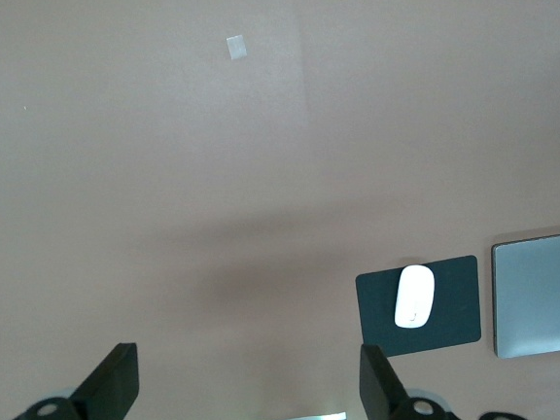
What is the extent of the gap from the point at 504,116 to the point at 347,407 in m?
0.565

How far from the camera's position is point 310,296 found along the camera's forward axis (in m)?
0.637

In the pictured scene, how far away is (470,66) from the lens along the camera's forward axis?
1.862ft

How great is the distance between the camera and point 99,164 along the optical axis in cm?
57.4

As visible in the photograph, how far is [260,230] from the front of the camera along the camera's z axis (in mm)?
608

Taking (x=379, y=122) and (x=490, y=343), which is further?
(x=490, y=343)

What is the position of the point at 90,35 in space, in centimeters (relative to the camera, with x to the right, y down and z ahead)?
(-27.3, -25.2, 53.4)

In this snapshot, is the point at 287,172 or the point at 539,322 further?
the point at 539,322

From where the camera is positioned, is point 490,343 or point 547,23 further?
point 490,343

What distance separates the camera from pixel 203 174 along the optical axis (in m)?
0.584

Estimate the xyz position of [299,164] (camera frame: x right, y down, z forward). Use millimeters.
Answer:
(31, -70, 588)

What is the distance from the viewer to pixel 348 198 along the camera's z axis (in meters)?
0.603

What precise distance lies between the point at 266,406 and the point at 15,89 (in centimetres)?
66.4

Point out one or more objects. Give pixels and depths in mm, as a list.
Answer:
- mouse [414, 296]: 630 mm

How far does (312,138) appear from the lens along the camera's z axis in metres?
0.580

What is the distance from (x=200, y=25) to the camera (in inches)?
21.19

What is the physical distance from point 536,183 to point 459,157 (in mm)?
138

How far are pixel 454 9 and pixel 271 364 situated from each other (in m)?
0.635
